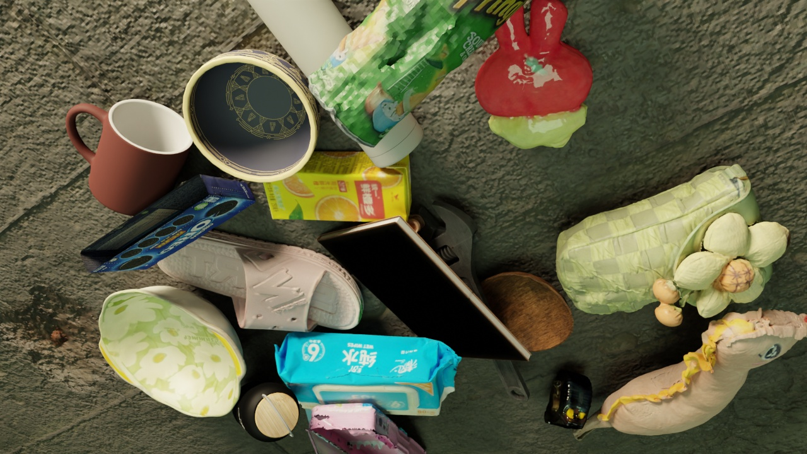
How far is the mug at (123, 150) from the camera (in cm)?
53.6
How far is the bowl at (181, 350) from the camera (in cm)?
68.5
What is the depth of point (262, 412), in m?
0.630
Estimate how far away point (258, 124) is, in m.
0.469
